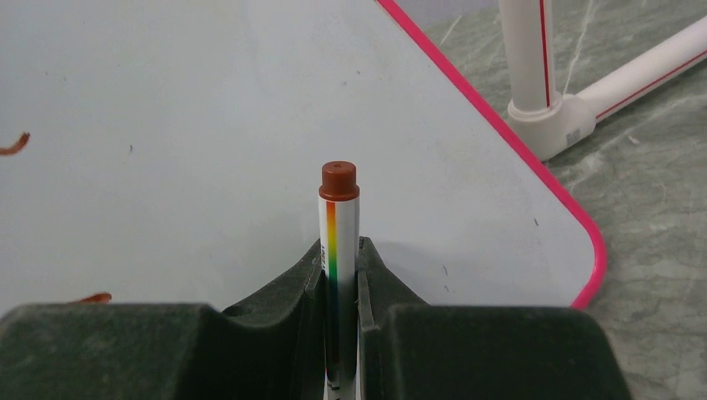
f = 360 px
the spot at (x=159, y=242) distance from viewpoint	143 mm
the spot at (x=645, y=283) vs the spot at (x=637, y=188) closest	The spot at (x=645, y=283)
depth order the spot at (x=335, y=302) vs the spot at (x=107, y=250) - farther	The spot at (x=107, y=250)
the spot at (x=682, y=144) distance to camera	226 mm
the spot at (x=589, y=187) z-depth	235 mm
